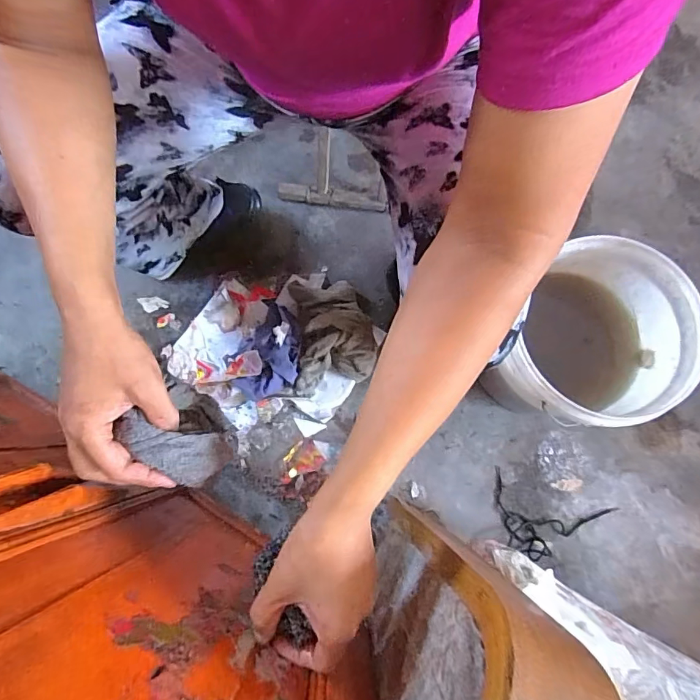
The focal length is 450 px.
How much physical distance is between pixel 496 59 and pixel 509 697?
1.120 feet

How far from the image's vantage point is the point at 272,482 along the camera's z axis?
785 mm

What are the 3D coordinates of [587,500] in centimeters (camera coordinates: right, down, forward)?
(40.7, 25.8, 80.1)

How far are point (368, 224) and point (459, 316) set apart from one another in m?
0.603

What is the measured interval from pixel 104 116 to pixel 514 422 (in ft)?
2.382

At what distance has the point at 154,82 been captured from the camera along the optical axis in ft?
1.359

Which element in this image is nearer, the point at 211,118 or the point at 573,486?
the point at 211,118

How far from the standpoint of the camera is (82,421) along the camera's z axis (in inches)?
12.67

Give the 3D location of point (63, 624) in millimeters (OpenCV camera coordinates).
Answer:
(-164, 156, 253)

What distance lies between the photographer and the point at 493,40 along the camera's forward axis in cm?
22.8

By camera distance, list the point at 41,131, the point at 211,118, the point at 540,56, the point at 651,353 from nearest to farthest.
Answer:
the point at 540,56, the point at 41,131, the point at 211,118, the point at 651,353

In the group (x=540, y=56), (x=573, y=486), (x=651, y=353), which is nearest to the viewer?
(x=540, y=56)

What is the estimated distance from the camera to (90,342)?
1.063 feet

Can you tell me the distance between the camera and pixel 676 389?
61.5cm

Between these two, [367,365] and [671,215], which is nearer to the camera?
[367,365]

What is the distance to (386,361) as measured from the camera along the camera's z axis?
34.8 cm

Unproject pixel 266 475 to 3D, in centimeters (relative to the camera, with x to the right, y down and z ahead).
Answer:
(-14.8, 21.8, 78.6)

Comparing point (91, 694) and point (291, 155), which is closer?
point (91, 694)

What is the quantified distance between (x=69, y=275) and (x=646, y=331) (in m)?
0.756

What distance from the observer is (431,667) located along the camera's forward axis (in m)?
0.349

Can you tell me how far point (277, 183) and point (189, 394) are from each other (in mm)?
588

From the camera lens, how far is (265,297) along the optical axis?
0.833 meters

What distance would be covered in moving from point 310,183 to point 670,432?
79.4 cm
